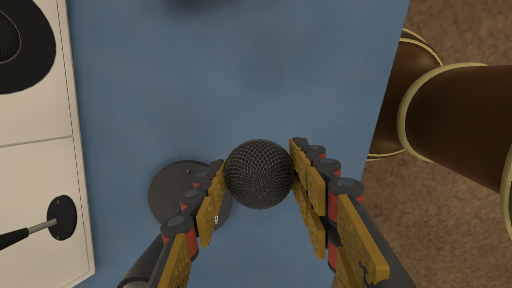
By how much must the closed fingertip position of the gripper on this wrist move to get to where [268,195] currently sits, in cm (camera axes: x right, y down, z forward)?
(0.6, 0.9, -1.7)

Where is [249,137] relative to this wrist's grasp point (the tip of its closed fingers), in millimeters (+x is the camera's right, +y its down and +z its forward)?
(-11, -33, 115)

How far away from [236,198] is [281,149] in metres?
0.05

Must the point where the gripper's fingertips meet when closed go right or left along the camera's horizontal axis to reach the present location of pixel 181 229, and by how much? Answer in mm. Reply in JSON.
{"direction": "left", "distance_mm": 35}

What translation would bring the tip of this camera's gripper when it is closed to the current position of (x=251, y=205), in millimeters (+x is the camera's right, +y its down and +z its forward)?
(-6, 17, -10)

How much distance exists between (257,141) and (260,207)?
46 mm

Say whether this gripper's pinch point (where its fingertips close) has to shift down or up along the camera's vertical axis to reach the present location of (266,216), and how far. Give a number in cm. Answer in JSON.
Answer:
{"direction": "down", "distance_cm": 7.5}

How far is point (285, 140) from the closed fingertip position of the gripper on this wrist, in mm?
125

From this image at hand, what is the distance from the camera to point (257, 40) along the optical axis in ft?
0.82

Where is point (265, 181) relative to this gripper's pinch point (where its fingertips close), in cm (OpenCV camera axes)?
(0.4, 0.0, -2.0)

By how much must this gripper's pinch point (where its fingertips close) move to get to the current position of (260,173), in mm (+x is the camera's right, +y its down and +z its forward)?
(0, -6, -20)

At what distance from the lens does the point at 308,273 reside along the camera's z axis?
13.52 inches

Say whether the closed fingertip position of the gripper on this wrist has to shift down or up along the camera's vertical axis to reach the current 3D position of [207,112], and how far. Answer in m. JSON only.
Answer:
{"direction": "up", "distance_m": 0.062}

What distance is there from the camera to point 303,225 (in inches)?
12.56

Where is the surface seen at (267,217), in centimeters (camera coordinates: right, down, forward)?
(1.6, 10.1, 31.5)

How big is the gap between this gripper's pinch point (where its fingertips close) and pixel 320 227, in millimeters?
62

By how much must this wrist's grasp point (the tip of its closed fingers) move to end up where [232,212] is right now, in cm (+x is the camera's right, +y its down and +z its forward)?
(-3.5, 6.9, 14.6)

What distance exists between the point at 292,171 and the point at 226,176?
4.7cm

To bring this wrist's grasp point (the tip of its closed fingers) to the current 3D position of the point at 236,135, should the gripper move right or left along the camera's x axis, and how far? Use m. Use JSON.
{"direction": "left", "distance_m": 0.026}

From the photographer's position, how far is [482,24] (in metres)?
0.97
